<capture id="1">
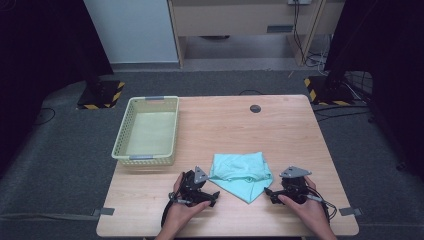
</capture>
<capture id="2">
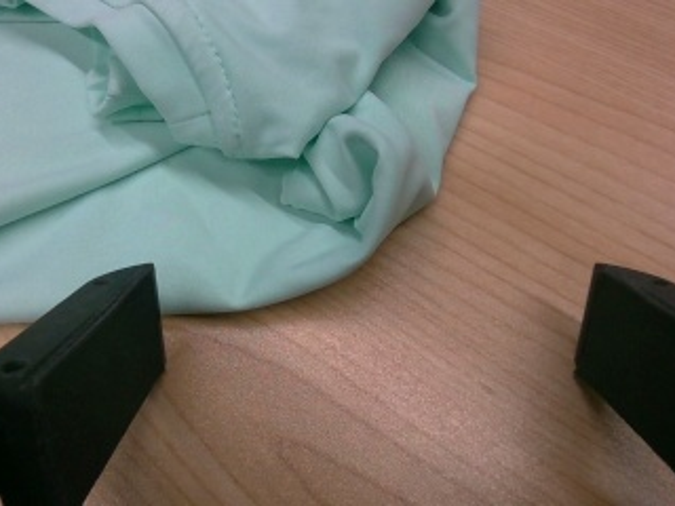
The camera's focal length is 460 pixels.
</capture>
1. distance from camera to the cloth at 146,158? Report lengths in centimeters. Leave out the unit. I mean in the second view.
11.6
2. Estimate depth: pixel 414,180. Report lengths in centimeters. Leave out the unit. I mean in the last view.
10.9
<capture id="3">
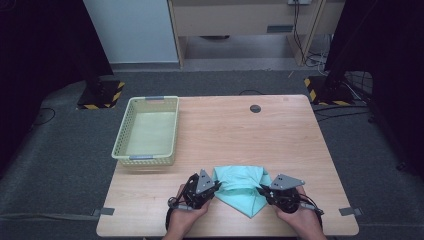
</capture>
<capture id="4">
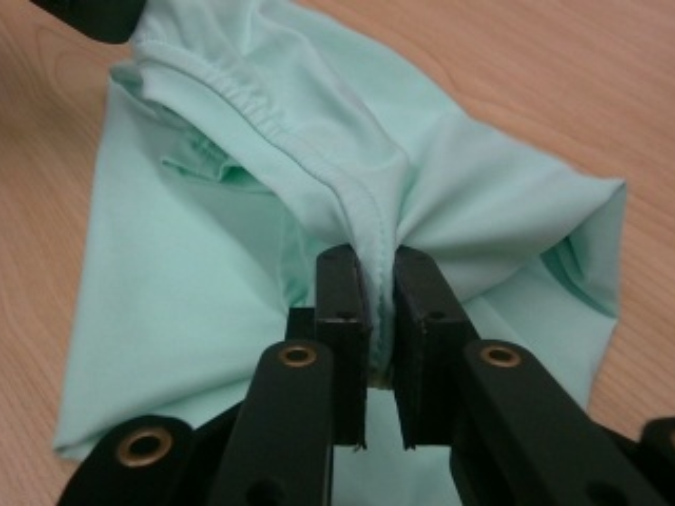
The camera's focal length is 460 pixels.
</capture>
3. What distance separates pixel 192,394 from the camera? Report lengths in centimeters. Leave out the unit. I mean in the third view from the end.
9.7
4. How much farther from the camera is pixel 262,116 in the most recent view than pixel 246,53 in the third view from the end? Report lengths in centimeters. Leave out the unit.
3.8
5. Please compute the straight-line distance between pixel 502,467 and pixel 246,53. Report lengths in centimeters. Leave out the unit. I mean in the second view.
10.2
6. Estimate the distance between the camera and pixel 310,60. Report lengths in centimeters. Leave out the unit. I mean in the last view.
16.5
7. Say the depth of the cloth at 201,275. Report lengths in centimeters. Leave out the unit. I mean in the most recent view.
15.0
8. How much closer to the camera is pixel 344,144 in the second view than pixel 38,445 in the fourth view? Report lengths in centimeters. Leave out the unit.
2.1
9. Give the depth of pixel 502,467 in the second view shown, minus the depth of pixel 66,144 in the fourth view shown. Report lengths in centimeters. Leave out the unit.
-9.5
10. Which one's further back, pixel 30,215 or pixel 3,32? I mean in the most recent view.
pixel 3,32
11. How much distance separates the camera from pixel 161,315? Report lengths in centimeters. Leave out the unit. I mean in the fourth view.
13.8
